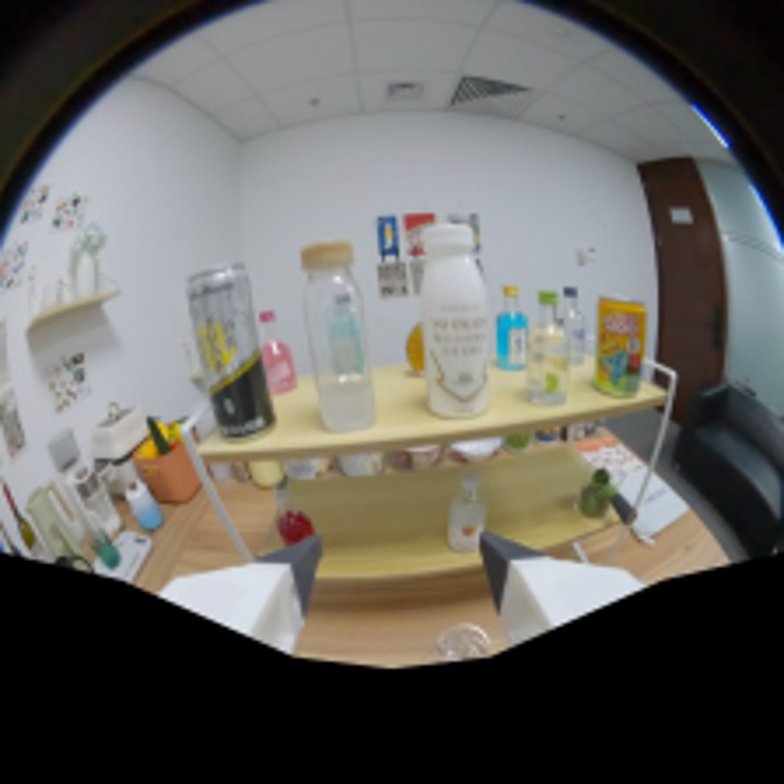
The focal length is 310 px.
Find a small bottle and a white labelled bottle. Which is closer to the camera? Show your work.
Small bottle: at (467, 512), depth ~ 28.2 cm
White labelled bottle: at (456, 316), depth ~ 21.0 cm
Comparison: 21.0 < 28.2
Answer: white labelled bottle
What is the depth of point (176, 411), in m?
1.11
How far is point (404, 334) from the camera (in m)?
2.05
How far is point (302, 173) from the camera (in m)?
1.64
